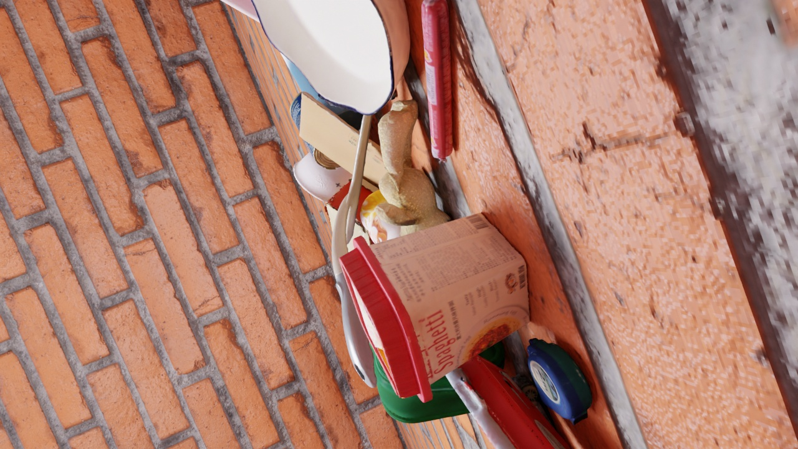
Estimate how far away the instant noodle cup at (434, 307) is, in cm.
46.0
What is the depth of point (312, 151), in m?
0.829
